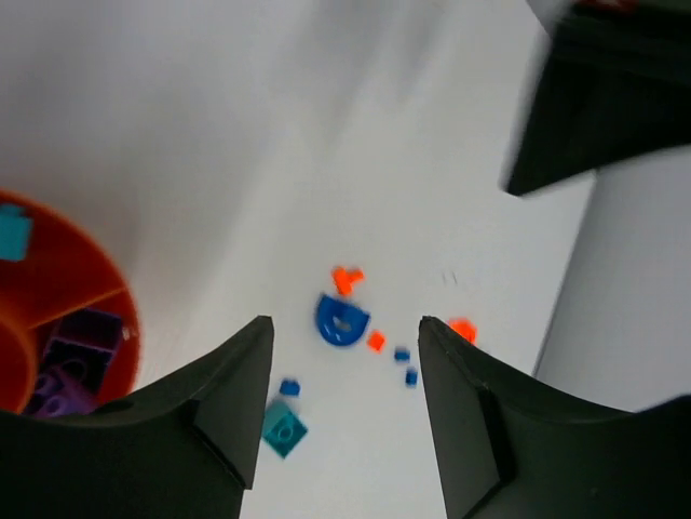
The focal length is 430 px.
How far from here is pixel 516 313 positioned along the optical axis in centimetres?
55.1

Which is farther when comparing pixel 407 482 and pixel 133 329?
pixel 407 482

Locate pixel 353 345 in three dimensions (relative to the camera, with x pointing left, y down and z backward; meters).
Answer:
(0.000, 0.077, -0.404)

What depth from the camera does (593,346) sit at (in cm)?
59.7

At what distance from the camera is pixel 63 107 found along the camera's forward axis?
0.260 metres

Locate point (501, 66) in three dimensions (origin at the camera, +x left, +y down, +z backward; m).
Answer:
(-0.173, -0.231, -0.493)

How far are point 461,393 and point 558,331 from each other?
23.48 inches

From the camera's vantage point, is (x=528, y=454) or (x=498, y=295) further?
(x=498, y=295)

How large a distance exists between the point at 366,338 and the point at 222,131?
0.225 m

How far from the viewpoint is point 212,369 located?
96 millimetres

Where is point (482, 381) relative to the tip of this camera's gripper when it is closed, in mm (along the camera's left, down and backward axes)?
(-30, 3, 61)

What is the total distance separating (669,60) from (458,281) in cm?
35.4

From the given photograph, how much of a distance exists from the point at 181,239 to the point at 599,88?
0.268m

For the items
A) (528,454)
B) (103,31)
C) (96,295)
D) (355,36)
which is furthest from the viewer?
(355,36)

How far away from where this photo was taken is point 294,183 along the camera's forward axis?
0.354 metres

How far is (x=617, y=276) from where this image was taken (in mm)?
613

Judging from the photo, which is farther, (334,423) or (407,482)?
(407,482)

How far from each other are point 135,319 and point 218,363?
0.134 meters

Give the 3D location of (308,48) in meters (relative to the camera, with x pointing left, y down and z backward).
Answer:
(0.038, -0.179, -0.351)

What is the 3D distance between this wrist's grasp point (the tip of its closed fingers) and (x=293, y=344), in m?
0.228

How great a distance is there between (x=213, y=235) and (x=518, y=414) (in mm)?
289

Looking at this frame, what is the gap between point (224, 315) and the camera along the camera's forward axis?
1.082 feet

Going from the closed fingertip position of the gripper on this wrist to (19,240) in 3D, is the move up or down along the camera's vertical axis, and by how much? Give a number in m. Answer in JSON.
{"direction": "up", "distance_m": 0.032}

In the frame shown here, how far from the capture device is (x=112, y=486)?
0.054 metres

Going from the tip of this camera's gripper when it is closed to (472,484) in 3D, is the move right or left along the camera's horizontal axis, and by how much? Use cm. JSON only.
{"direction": "right", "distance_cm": 2.8}

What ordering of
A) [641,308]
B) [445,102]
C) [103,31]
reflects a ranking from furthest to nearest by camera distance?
[641,308] → [445,102] → [103,31]

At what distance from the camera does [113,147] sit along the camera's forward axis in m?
0.278
